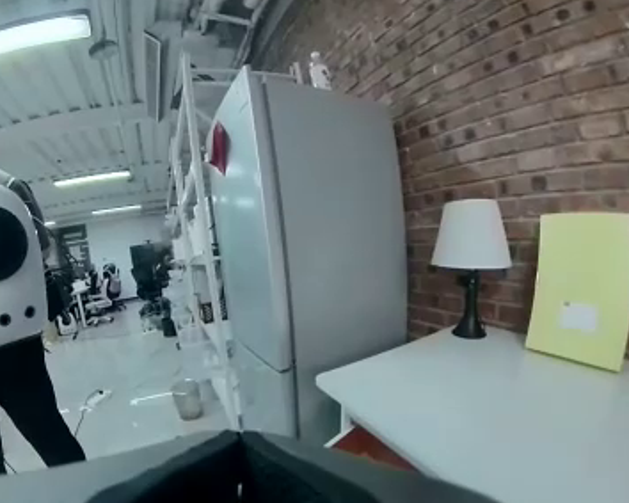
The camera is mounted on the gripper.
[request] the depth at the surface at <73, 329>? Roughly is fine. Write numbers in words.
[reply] ten feet
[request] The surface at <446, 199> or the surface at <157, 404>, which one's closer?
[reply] the surface at <446, 199>
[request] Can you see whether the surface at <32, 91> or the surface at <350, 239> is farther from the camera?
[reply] the surface at <32, 91>
